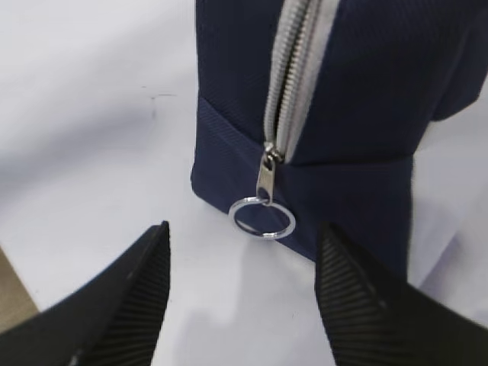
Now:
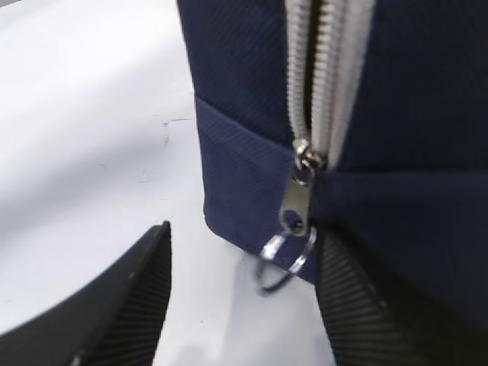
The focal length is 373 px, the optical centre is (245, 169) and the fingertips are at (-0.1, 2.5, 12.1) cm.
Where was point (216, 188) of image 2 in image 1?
[204, 164]
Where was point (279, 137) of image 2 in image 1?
[255, 137]
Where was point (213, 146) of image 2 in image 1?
[207, 134]
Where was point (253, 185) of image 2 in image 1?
[233, 167]
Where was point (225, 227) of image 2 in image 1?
[207, 193]
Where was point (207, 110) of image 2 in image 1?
[207, 107]
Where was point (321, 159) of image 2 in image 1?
[280, 157]
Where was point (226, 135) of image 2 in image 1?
[217, 128]
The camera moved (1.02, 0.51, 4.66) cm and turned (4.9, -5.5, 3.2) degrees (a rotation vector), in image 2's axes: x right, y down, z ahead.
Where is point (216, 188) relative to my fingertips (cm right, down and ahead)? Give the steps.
Same point in image 1: (204, 164)
Lens distortion: small
Corrected for the turn = (204, 164) rotated by (-4.9, 5.5, -3.2) degrees = (241, 197)
Shift in x = 241 - 216 = 25 px
Pixels from centre = 241 - 245 = -4 px
Depth = (focal length * move right - pixels from centre * move ahead) / shift = (373 * 1.02 - (-4) * 4.66) / 25 = (380.46 - (-18.64)) / 25 = 399.1 / 25 = 16.0 cm
Right of the camera = (x - centre x) * depth / focal length = (216 - 245) * 16.0 / 373 = -1.2 cm
Down from the camera = (y - centre y) * depth / focal length = (188 - 169) * 16.0 / 373 = 0.8 cm
From the fingertips = (right, down, depth) - fingertips = (-1.2, 0.8, 16.0) - (-0.1, 2.5, 12.1) = (-1.1, -1.7, 3.9) cm
If I closed now, would that point be between the fingertips? no
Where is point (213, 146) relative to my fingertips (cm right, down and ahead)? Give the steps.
Same point in image 1: (207, 134)
Lens distortion: small
Corrected for the turn = (207, 134) rotated by (-4.9, 5.5, -3.2) degrees = (242, 167)
Shift in x = 242 - 213 = 29 px
Pixels from centre = 242 - 245 = -3 px
Depth = (focal length * move right - pixels from centre * move ahead) / shift = (373 * 1.02 - (-3) * 4.66) / 29 = (380.46 - (-13.98)) / 29 = 394.44 / 29 = 13.6 cm
Right of the camera = (x - centre x) * depth / focal length = (213 - 245) * 13.6 / 373 = -1.2 cm
Down from the camera = (y - centre y) * depth / focal length = (146 - 169) * 13.6 / 373 = -0.8 cm
From the fingertips = (right, down, depth) - fingertips = (-1.2, -0.8, 13.6) - (-0.1, 2.5, 12.1) = (-1.1, -3.3, 1.5) cm
If I closed now, would that point be between the fingertips? no
